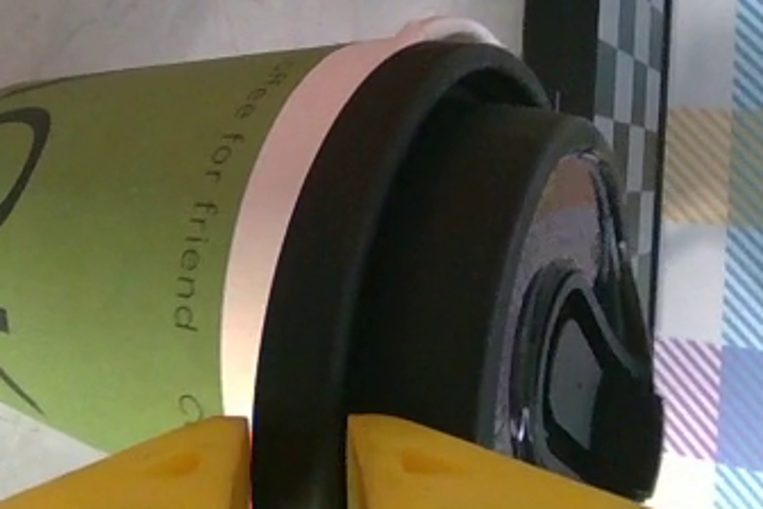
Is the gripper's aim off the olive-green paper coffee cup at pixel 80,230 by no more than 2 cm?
no
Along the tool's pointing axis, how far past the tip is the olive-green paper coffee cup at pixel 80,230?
4.2 cm
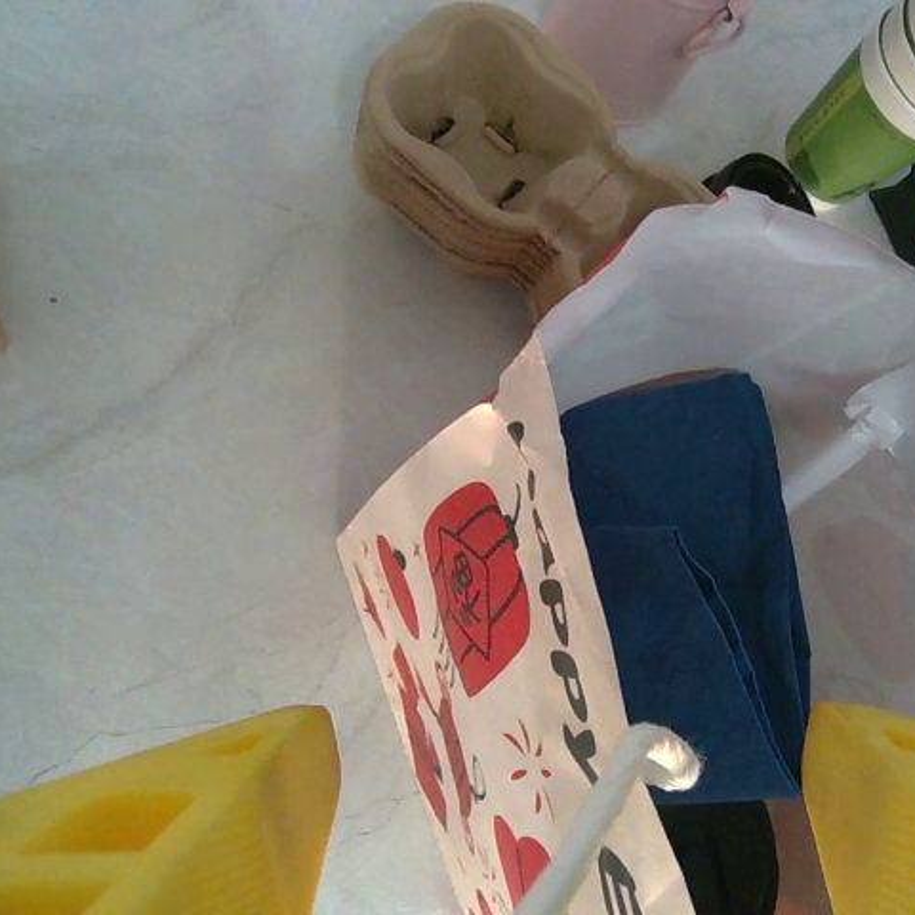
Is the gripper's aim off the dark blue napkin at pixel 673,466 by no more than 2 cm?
no
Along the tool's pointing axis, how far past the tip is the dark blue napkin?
13.7 cm
